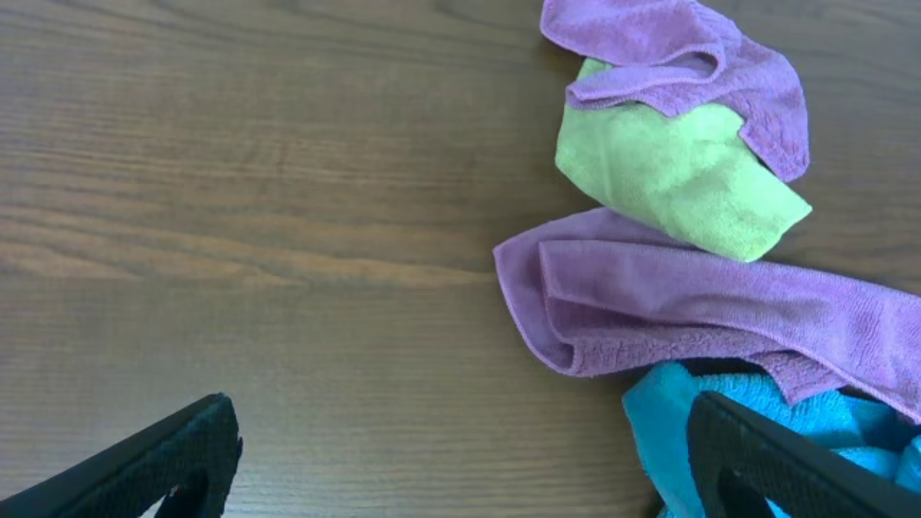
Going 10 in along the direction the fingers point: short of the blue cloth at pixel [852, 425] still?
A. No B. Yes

A.

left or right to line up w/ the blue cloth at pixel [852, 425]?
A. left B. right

B.

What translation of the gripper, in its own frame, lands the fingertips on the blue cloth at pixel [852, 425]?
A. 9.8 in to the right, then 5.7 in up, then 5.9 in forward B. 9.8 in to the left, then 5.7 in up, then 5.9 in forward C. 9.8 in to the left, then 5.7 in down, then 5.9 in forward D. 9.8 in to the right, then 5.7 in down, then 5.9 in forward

D.

